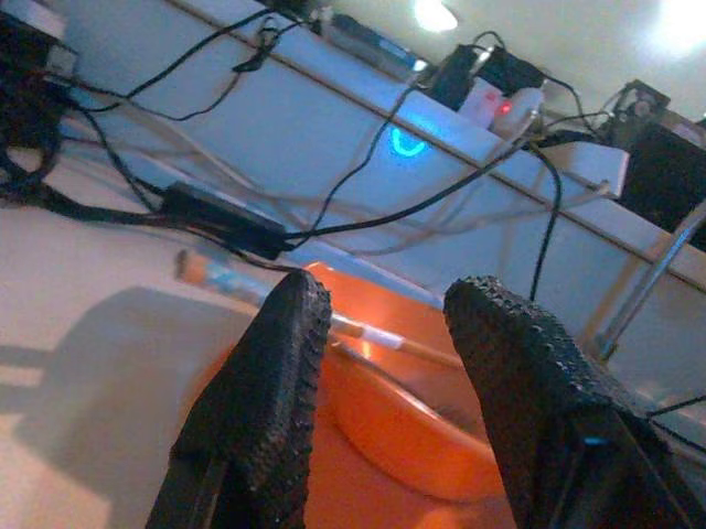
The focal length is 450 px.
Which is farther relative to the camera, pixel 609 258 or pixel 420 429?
pixel 609 258

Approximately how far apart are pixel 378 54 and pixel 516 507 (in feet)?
1.478

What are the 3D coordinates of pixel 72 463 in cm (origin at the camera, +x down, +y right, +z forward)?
(6.6, -9.8, 15.1)

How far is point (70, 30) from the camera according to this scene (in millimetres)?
458

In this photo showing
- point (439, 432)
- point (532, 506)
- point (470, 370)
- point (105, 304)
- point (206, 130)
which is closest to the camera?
point (532, 506)

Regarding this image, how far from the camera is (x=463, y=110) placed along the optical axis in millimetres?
551

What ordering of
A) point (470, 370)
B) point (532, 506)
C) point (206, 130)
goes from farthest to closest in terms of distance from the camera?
point (206, 130) → point (470, 370) → point (532, 506)

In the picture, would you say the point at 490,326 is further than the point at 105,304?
No

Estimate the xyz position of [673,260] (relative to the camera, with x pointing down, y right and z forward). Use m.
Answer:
(-0.010, 0.383, 0.538)

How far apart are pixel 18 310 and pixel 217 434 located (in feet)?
0.675

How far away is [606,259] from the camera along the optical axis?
0.548m

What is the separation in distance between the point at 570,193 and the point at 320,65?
313 millimetres

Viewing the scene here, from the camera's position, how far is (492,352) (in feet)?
0.267

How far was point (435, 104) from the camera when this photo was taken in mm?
480

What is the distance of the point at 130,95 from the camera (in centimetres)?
46.9

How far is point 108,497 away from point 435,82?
21.06 inches

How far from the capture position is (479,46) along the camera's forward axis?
54.6 cm

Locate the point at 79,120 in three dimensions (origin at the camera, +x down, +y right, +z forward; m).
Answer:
(-0.154, -0.288, 0.455)

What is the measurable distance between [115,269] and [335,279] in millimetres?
146

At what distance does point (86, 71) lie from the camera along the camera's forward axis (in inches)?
18.32

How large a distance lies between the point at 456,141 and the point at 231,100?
0.250m

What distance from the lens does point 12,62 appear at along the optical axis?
376 mm

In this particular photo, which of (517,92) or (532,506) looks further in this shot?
(517,92)
